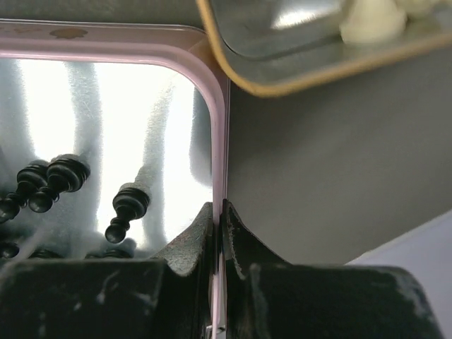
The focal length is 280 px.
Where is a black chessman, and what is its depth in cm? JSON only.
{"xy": [68, 174], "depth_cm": 15.4}
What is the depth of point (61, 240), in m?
0.195
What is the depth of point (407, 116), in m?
0.156
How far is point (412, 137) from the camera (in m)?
0.163
